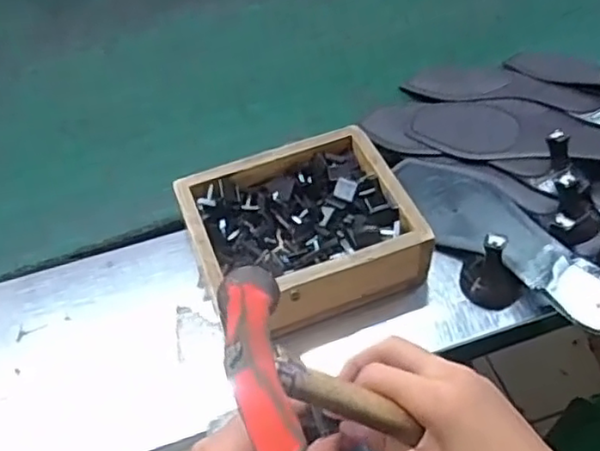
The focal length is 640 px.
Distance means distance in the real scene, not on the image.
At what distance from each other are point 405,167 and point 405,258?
0.439 feet

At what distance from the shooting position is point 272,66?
0.767 m

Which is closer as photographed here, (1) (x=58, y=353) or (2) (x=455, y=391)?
(2) (x=455, y=391)

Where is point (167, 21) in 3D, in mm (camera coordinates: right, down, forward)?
(-172, -264, 832)

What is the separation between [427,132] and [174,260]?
28.8 cm

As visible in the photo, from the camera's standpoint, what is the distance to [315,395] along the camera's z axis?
0.323 m

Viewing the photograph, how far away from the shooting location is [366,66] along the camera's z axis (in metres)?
0.764

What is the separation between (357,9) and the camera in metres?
0.841

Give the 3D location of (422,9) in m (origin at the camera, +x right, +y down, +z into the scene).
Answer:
(0.160, -0.281, 0.837)

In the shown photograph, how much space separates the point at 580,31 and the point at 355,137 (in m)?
0.379

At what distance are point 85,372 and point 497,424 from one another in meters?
0.331

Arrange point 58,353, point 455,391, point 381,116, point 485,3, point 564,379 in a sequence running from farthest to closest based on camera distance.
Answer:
point 564,379, point 485,3, point 381,116, point 58,353, point 455,391

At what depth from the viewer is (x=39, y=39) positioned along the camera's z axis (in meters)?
0.824

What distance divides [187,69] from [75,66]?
0.138 m

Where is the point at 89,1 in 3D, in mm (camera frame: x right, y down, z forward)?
(-289, -308, 882)

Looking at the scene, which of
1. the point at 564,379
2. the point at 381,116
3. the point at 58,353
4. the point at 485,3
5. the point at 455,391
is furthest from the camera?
the point at 564,379

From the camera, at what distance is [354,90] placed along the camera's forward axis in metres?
0.738

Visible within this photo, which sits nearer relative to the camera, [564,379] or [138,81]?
[138,81]

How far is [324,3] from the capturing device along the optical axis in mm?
858

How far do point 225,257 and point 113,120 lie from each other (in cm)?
26.6

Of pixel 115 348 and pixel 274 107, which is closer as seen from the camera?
pixel 115 348

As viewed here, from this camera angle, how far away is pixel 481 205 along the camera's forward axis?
577 mm

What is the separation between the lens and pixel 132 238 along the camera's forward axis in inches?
24.86
